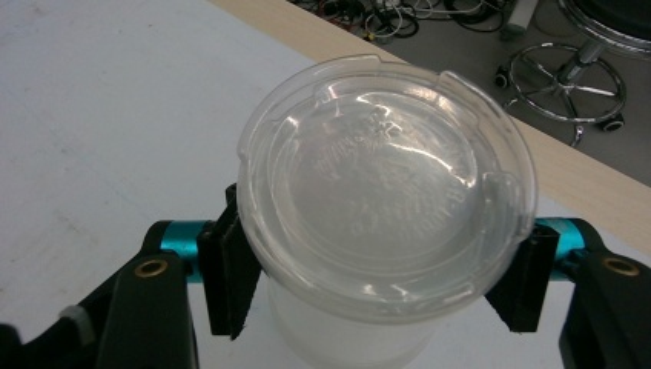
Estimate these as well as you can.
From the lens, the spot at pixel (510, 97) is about 1123 millimeters away.
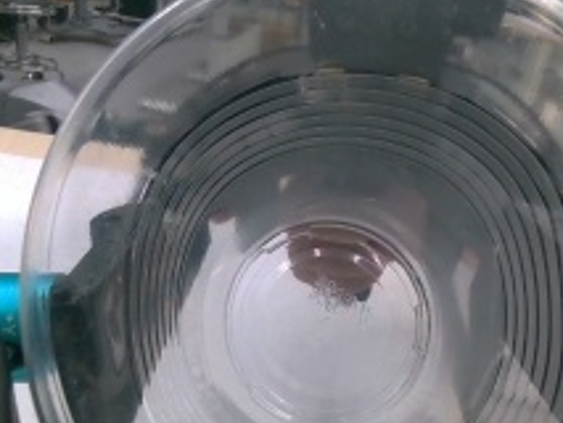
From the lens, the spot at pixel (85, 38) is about 3955 millimeters away.
